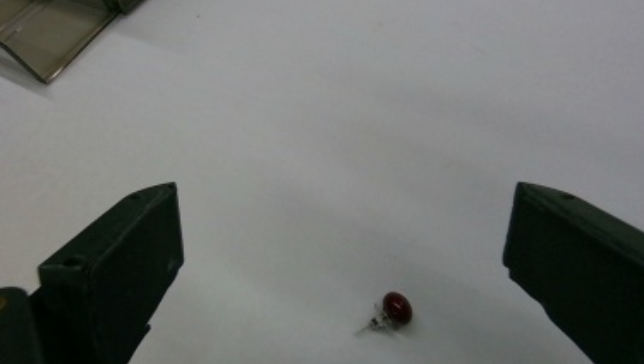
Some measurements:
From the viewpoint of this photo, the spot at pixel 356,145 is 6.8 in away.
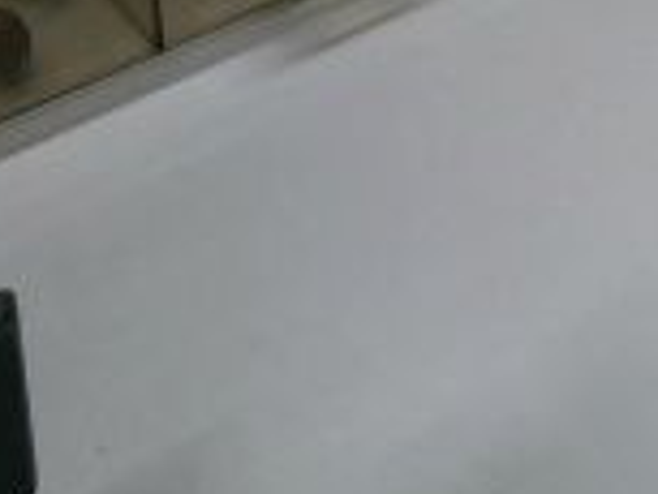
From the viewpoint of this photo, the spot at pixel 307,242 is 5.8 in away.
